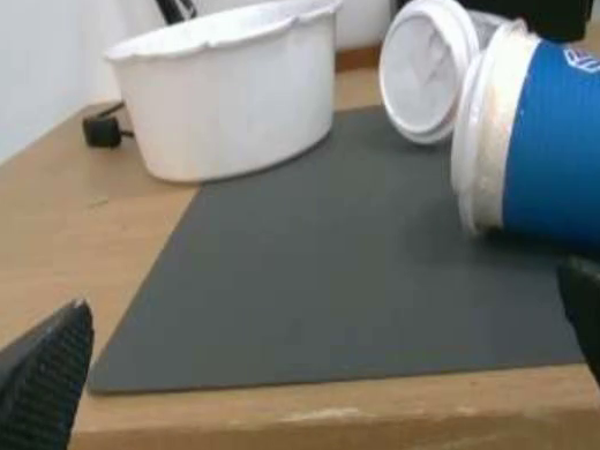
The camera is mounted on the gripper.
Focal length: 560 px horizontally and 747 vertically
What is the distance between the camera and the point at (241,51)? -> 42.6 centimeters
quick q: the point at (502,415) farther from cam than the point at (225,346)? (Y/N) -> N
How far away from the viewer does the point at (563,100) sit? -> 27.3 centimeters
